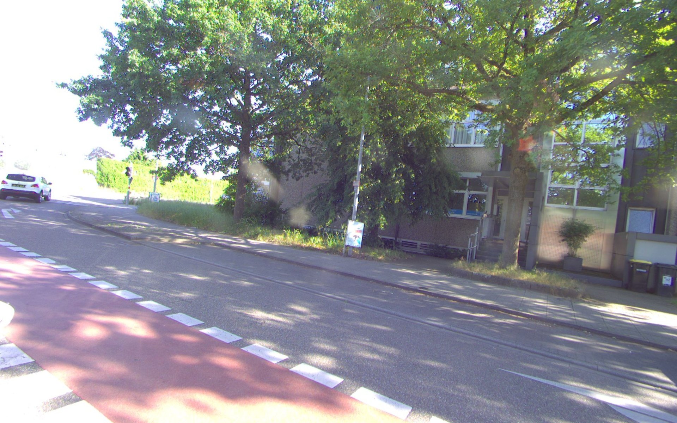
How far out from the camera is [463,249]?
62.3ft

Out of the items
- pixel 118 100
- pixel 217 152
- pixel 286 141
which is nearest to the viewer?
pixel 118 100

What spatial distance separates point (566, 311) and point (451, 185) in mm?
10120

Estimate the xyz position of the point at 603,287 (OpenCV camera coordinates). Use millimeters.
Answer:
(9230, 2252, 12185)

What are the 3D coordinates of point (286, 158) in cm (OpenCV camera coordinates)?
(-335, -376, 2178)

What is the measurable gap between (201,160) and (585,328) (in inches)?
748

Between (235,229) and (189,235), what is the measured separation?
2903 millimetres

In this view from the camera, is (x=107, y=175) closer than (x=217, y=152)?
No

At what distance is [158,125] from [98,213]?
5.45 meters

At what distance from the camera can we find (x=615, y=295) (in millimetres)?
10323

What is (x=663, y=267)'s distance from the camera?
38.1 feet

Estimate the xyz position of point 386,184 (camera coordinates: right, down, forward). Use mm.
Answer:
(1909, -1431, 14229)

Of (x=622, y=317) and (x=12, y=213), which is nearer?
(x=622, y=317)

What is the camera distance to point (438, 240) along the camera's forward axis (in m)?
19.5

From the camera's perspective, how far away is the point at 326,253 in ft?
40.4

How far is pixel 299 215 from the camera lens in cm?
1788

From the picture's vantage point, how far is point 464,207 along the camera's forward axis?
1898 cm

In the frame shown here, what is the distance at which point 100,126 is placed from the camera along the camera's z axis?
567 inches

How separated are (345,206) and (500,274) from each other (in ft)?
21.1

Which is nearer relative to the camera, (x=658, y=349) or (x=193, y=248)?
(x=658, y=349)

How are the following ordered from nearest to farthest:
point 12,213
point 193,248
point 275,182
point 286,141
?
point 193,248 < point 12,213 < point 286,141 < point 275,182

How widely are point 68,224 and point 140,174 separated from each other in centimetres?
6009

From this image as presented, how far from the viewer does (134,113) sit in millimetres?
12751
